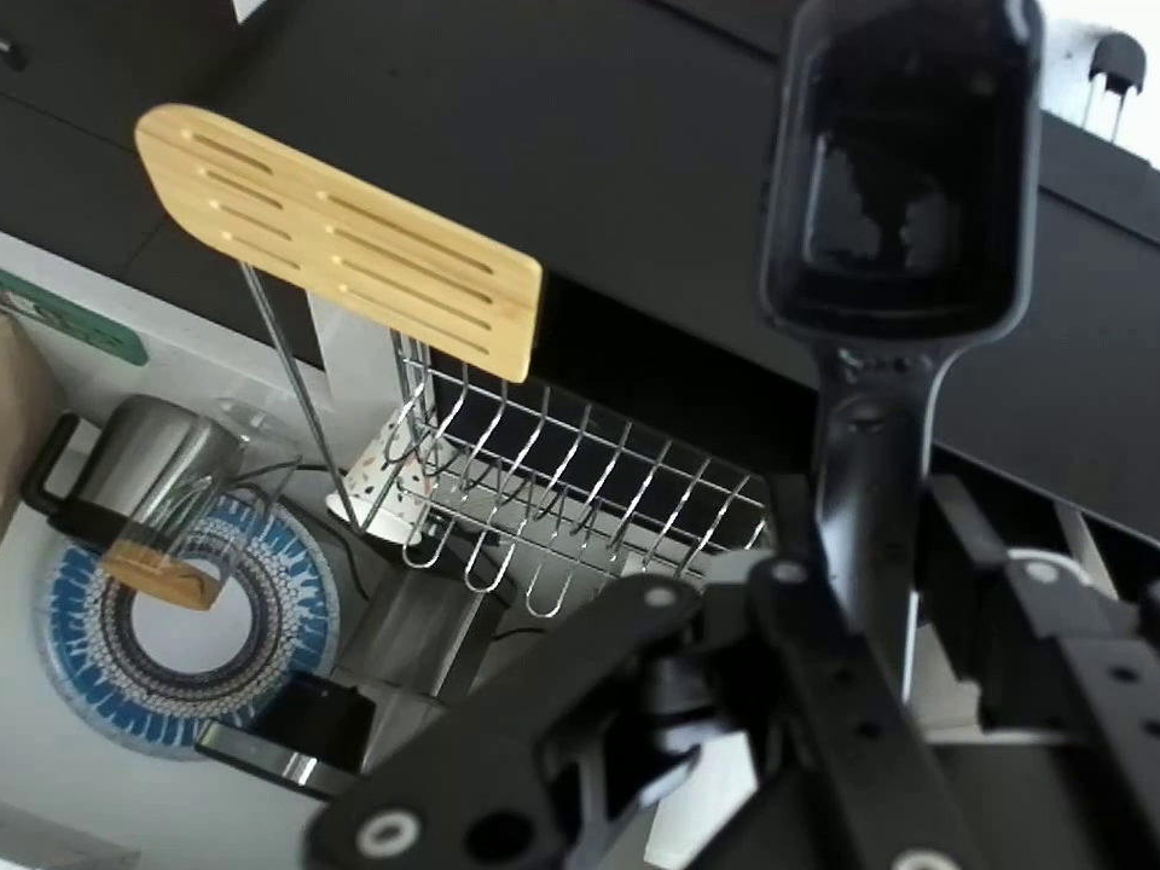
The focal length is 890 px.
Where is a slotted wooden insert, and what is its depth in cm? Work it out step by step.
Position in the image: (271, 207)
Edge pixels: (137, 145), (534, 326)
Size in the image = √((534 − 137)² + (326 − 145)²) = 436 px
Real size ≈ 11.0 cm
Depth = focal length × real size / size in the image = 890 × 11.0 / 436 = 22.5 cm
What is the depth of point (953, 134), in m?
0.141
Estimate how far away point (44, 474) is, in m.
1.009
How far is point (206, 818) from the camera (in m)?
1.200
